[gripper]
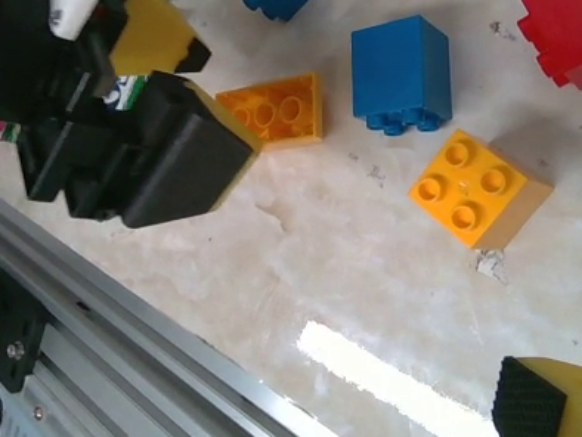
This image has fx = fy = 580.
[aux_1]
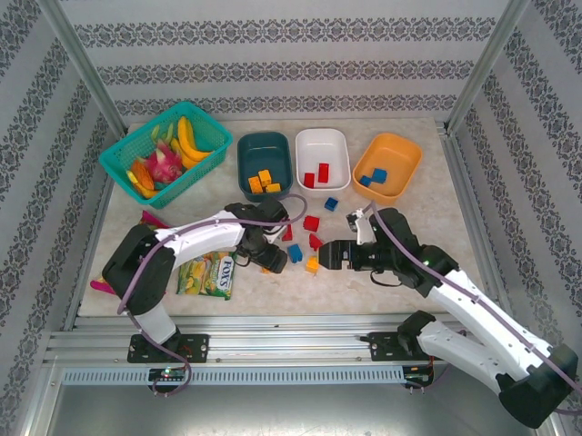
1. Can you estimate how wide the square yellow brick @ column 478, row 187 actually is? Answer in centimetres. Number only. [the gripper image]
4.3
